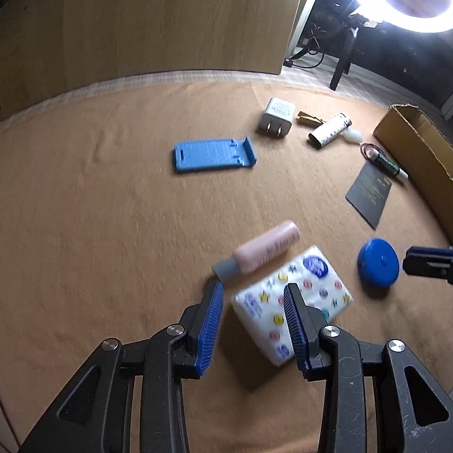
Would a stick that only spans the distance from the camera to the pink bottle located at 251,255 be long enough to touch the white charger from the camera?
Answer: no
If a grayscale depth render shows close things white and distant things black, which would be whiter, the white charger or the pink bottle located at 251,255?
Answer: the pink bottle
